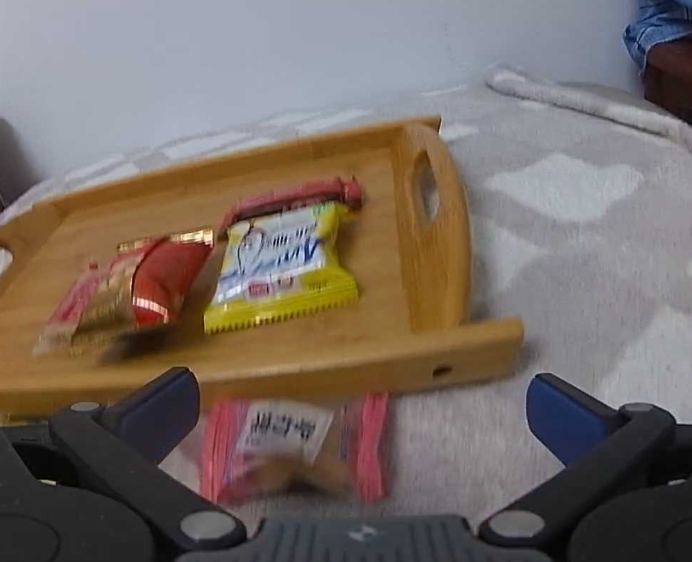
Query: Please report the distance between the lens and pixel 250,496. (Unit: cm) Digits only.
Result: 18
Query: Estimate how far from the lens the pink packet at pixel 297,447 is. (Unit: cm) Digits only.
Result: 18
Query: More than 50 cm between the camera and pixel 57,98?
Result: Yes
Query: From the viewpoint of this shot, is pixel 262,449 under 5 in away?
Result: No
